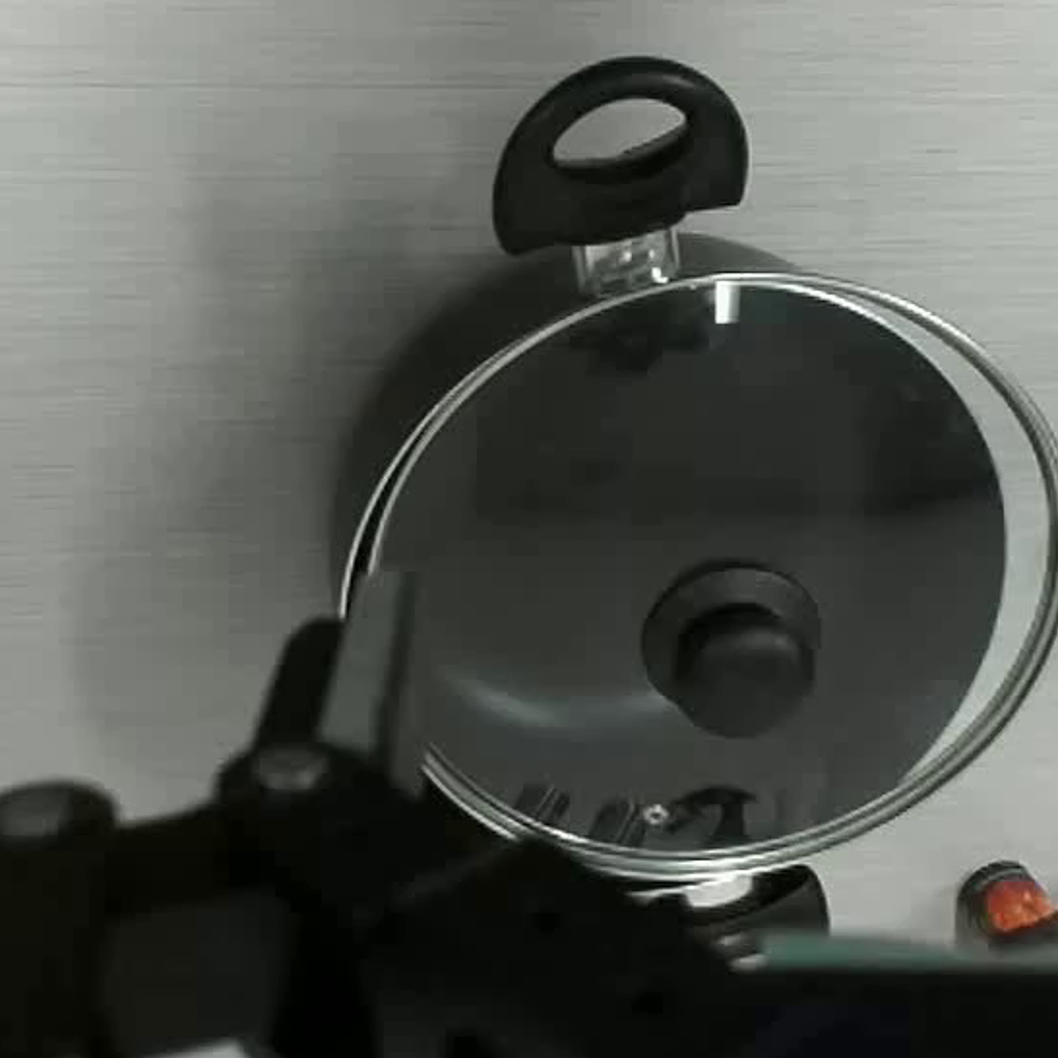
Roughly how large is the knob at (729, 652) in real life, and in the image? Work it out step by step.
Physical size ≈ 5.8 cm
Endpoints: (677, 709), (796, 581)
Apparent size = √((796 - 677)² + (709 - 581)²) = 175 px
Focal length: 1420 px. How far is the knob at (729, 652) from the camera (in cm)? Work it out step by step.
Depth = focal length · physical size / apparent size = 1420 · 5.8 / 175 = 47.1 cm
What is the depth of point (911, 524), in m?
0.498
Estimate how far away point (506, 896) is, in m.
0.094
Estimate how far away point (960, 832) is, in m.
0.713
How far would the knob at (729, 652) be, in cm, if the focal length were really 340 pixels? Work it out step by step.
Depth = focal length · physical size / apparent size = 340 · 5.8 / 175 = 11.3 cm
